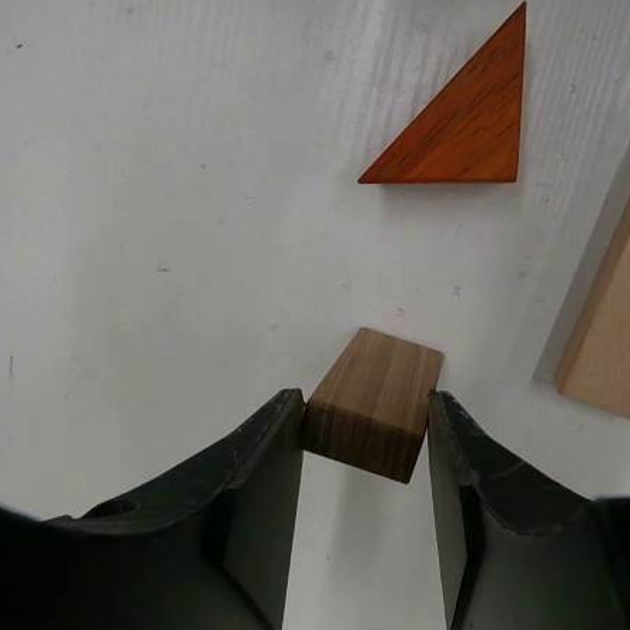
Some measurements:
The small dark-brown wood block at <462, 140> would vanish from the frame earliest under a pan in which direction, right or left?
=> left
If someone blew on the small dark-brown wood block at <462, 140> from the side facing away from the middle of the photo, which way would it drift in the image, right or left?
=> left
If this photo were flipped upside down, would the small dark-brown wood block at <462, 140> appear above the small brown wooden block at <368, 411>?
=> no
